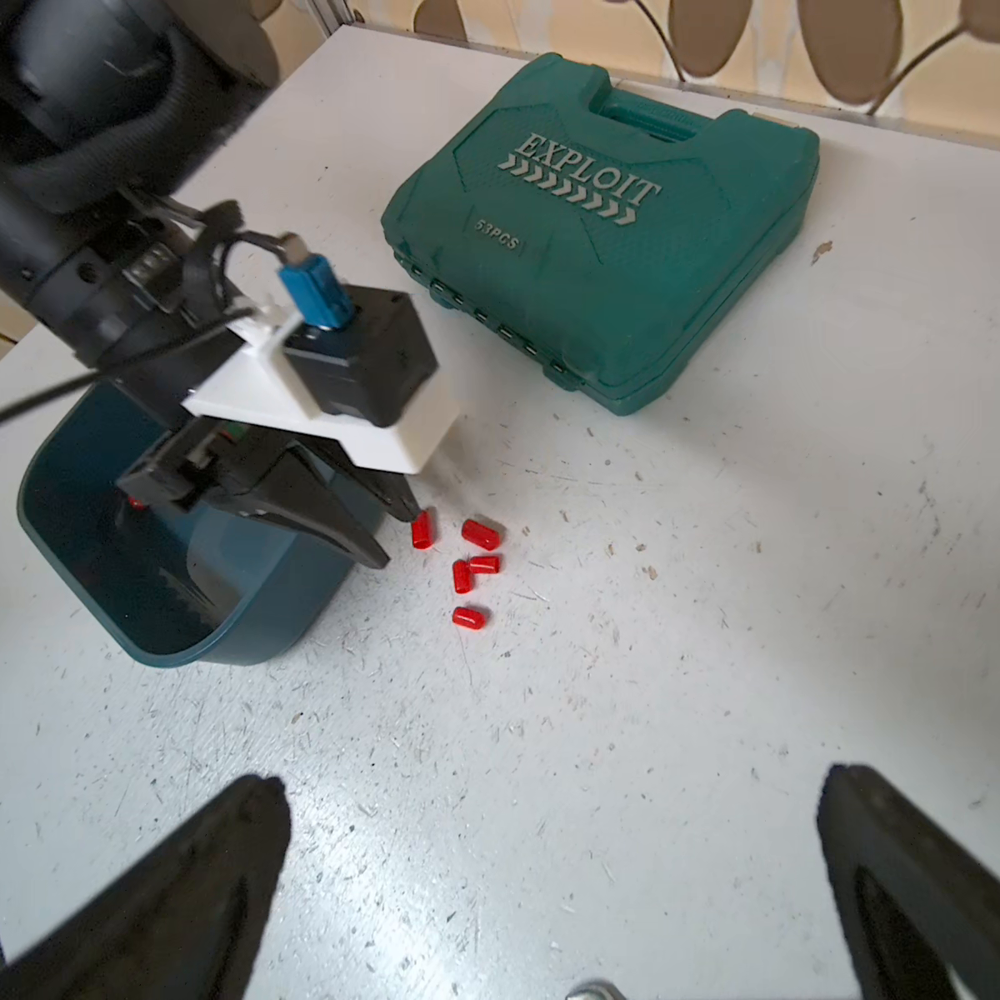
what in-plane offset gets the end effector aligned with the green EXPLOIT case seen at <597, 217> in the wrist cam view
Round it. -> Go 3 centimetres to the right and 7 centimetres up.
Along the viewing direction, how far away is the green EXPLOIT case seen at <597, 217>? Round it. -> 34 centimetres from the camera.
